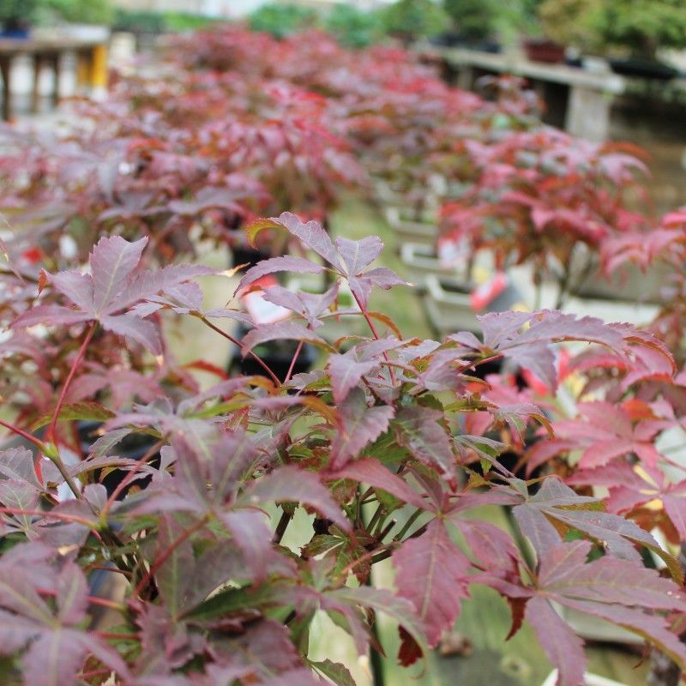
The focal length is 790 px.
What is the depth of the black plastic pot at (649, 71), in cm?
339.6
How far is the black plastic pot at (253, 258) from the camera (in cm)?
245.7
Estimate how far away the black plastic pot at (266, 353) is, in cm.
183.6
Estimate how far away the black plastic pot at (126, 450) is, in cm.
142.1
